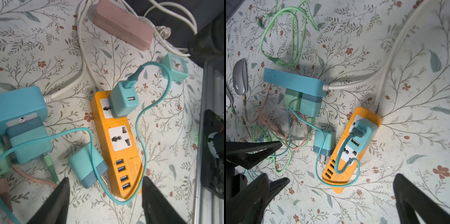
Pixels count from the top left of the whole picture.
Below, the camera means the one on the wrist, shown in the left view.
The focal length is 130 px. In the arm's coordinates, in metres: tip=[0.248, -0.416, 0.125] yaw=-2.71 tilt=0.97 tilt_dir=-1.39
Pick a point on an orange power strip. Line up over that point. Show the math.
Orange power strip: at (117, 143)
Spot straight below the gripper: (84, 180)
Offset right in the picture ≈ 0.048 m
Offset up in the picture ≈ 0.049 m
Picture right, in the arm's axes = (cos(yaw), sin(yaw)) = (cos(-2.71), sin(-2.71)) = (-0.908, -0.418)
Picture up, in the arm's axes = (-sin(yaw), cos(yaw)) = (0.418, -0.908)
Move = offset right · picture right + offset up · picture up = 0.048 · (-0.908, -0.418) + 0.049 · (0.418, -0.908) = (-0.023, -0.065) m
Goal = tip + move = (0.248, -0.416) + (-0.023, -0.065) = (0.225, -0.481) m
Length of the move = √((-0.023)² + (-0.065)²) = 0.069 m
Lined up to begin with (within 0.02 m)? 0.069 ≥ 0.02, so no
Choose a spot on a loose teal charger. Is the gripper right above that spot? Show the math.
Loose teal charger: at (86, 166)
Spot straight below the gripper: (84, 180)
Offset right in the picture ≈ 0.001 m
Offset up in the picture ≈ 0.017 m
Picture right, in the arm's axes = (cos(yaw), sin(yaw)) = (cos(-2.71), sin(-2.71)) = (-0.908, -0.418)
Picture up, in the arm's axes = (-sin(yaw), cos(yaw)) = (0.418, -0.908)
Move = offset right · picture right + offset up · picture up = 0.001 · (-0.908, -0.418) + 0.017 · (0.418, -0.908) = (0.006, -0.016) m
Goal = tip + move = (0.248, -0.416) + (0.006, -0.016) = (0.254, -0.432) m
Length of the move = √(0.006² + (-0.016)²) = 0.017 m
Lined up (within 0.02 m)? 0.017 < 0.02, so yes
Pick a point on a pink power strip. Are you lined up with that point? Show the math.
Pink power strip: at (121, 25)
Spot straight below the gripper: (84, 180)
Offset right in the picture ≈ 0.069 m
Offset up in the picture ≈ 0.322 m
Picture right, in the arm's axes = (cos(yaw), sin(yaw)) = (cos(-2.71), sin(-2.71)) = (-0.908, -0.418)
Picture up, in the arm's axes = (-sin(yaw), cos(yaw)) = (0.418, -0.908)
Move = offset right · picture right + offset up · picture up = 0.069 · (-0.908, -0.418) + 0.322 · (0.418, -0.908) = (0.072, -0.321) m
Goal = tip + move = (0.248, -0.416) + (0.072, -0.321) = (0.320, -0.737) m
Length of the move = √(0.072² + (-0.321)²) = 0.329 m
Lined up (within 0.02 m)? 0.329 ≥ 0.02, so no
